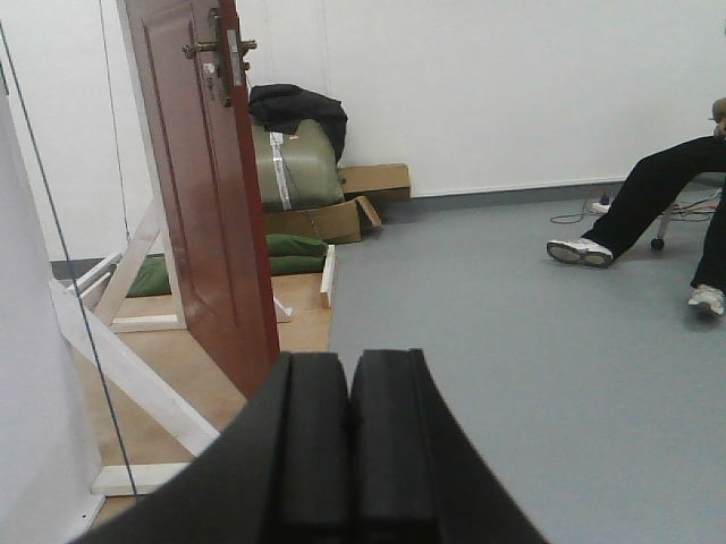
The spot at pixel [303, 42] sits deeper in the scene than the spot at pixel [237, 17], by 2.16 metres.
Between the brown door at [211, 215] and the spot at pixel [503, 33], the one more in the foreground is the brown door at [211, 215].
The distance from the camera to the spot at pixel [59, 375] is 1.29 metres.
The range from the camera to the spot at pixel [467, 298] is 2.37 metres.
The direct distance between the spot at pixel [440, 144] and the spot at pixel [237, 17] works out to 2.49 metres.
